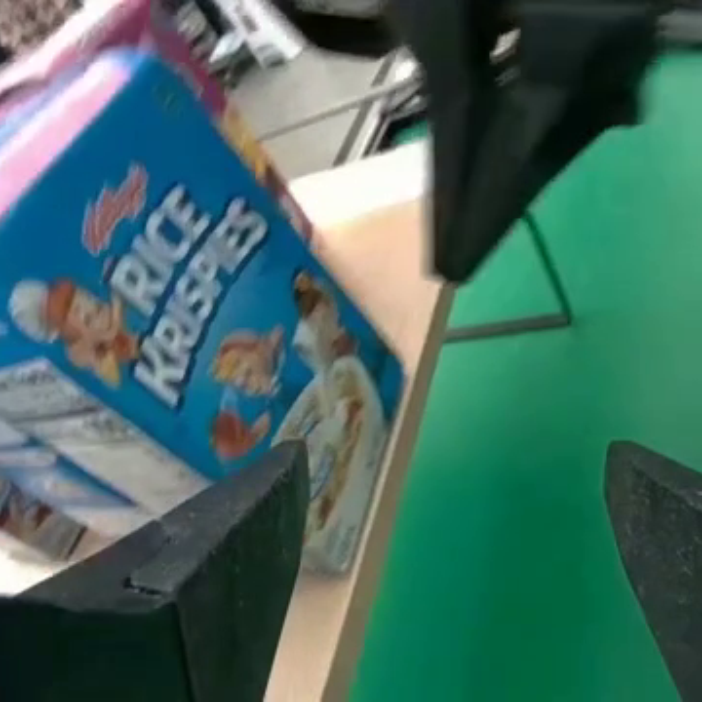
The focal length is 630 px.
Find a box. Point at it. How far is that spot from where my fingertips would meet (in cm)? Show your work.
Where the fingertips would meet: at (460, 467), depth ≈ 11.0 cm
Box: at (172, 348), depth ≈ 13.1 cm
Forward = object depth - fingertip depth = 13.1 - 11.0 = 2.1 cm
Right of the fingertips ≈ -5.8 cm
Down from the fingertips ≈ -2.1 cm
Total distance = sqrt(forward^2 + right^2 + down^2) = sqrt(2.1^2 + (-5.8)^2 + (-2.1)^2) = 6.5 cm
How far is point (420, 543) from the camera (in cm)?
34.7
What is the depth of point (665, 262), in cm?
39.3
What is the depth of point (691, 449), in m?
0.310
